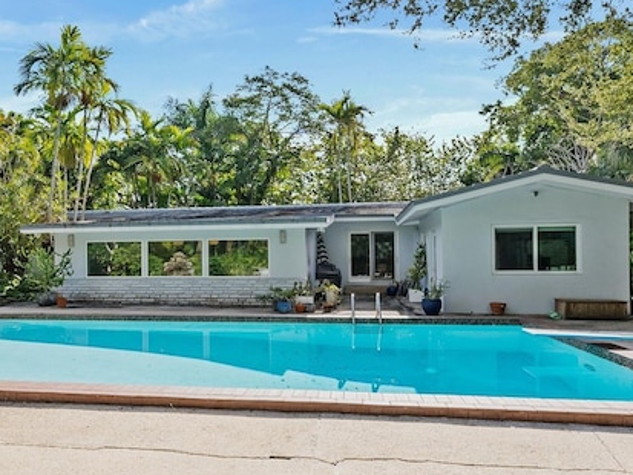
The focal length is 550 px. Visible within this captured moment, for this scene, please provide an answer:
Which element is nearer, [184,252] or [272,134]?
[184,252]

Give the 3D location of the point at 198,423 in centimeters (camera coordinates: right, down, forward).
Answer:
(-119, 188, 539)

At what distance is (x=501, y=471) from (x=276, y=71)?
30692mm

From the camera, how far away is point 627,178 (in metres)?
19.9

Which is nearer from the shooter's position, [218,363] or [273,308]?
[218,363]

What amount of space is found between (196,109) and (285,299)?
2079 centimetres

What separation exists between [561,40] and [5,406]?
953 cm

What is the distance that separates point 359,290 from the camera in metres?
19.6

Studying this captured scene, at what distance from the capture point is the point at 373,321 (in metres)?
13.3

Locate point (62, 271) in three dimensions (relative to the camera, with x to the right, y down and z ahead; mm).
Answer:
(-8343, 1129, 17371)

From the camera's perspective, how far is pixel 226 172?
106 feet

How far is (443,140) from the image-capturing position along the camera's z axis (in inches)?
1454

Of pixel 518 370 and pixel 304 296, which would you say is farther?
pixel 304 296

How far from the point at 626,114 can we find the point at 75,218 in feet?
58.0

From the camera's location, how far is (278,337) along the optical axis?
1266 cm

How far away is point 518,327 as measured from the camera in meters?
12.8

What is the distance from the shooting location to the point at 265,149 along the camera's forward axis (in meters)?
31.9

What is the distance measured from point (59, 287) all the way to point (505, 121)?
21.9 meters

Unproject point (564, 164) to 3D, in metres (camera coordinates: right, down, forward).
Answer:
(12.75, -3.73, 29.33)

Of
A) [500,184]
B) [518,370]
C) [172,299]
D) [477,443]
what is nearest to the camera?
[477,443]

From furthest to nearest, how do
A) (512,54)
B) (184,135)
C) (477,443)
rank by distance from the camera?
1. (184,135)
2. (512,54)
3. (477,443)

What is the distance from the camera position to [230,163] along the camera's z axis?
3202 cm

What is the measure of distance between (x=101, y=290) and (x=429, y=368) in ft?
38.6
